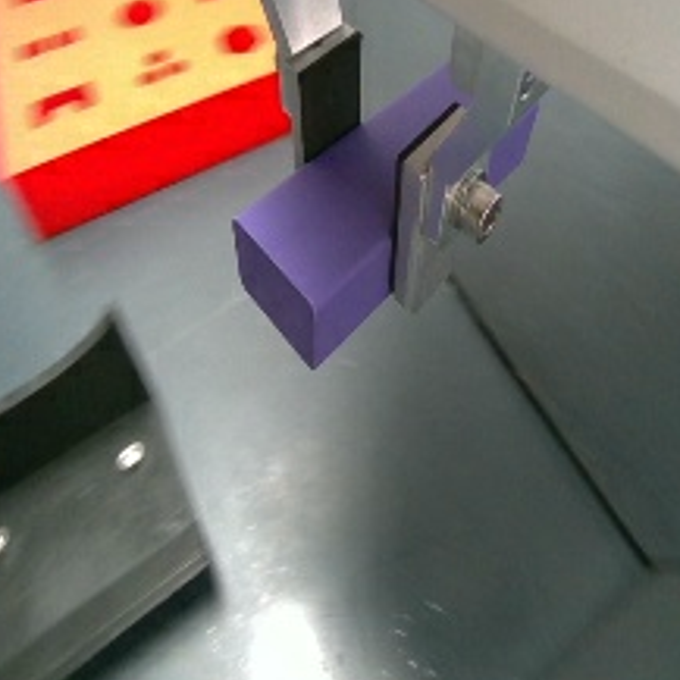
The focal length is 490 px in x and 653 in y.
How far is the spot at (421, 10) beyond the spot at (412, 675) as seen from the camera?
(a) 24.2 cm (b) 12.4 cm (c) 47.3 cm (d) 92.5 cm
b

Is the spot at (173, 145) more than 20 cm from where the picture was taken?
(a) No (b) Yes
b

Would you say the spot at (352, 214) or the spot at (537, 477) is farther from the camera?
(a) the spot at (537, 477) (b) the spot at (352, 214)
a

